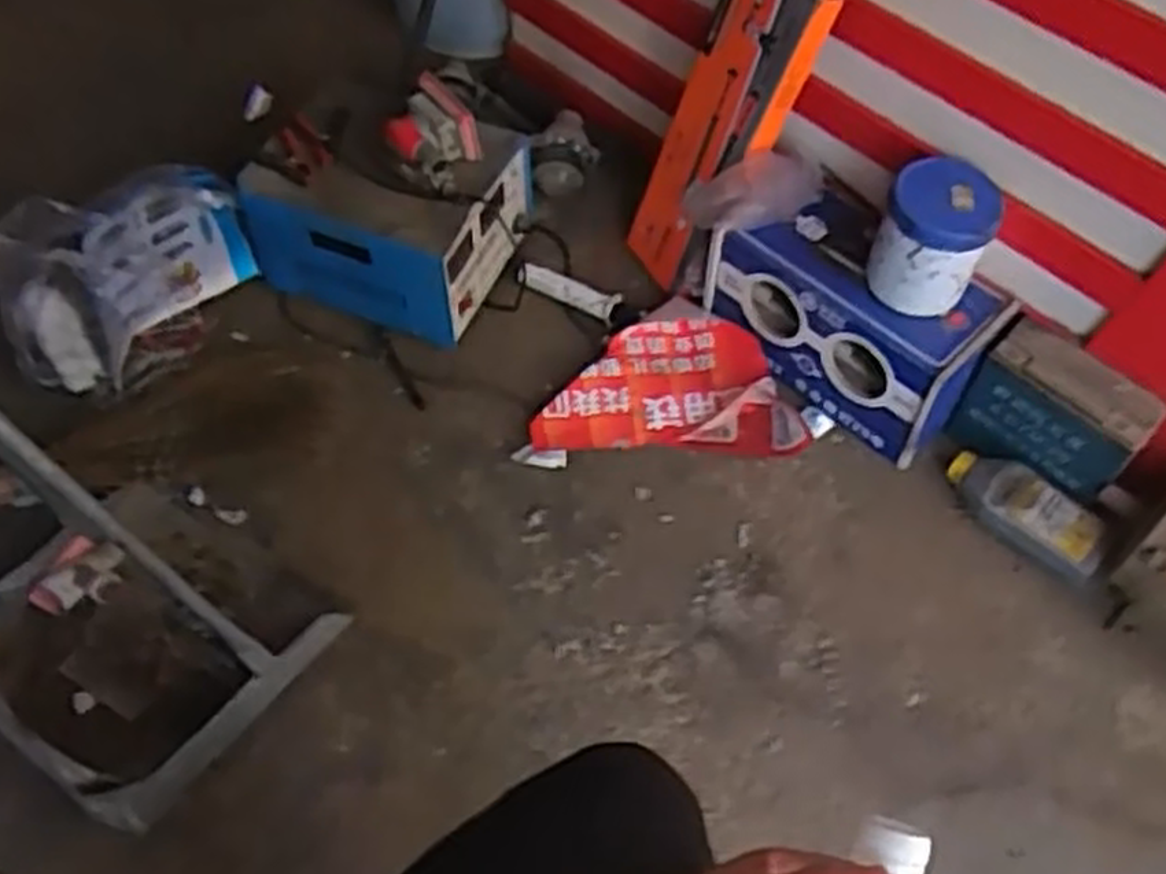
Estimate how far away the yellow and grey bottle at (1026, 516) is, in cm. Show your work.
Edge pixels: (949, 461), (1101, 563)
Physical span ≈ 20.8 cm
Apparent span = √((1101 - 949)² + (563 - 461)²) = 183 px
Focal length ≈ 1090 px
Distance = focal length · physical span / apparent span = 1090 · 20.8 / 183 = 123.9 cm
